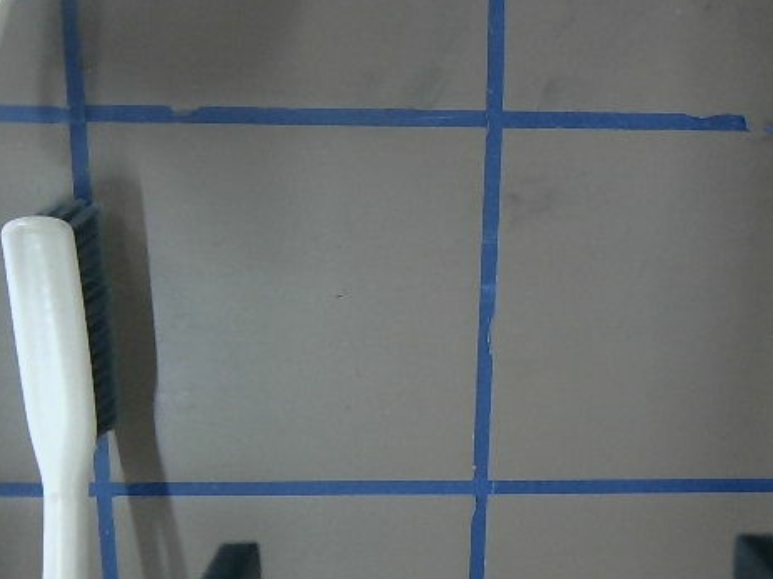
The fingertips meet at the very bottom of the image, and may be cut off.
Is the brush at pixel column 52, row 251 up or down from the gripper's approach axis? It's up in the gripper's frame.
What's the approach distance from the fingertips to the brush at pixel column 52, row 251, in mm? Looks like 258 mm.
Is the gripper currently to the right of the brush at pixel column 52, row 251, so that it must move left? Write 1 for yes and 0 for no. 1
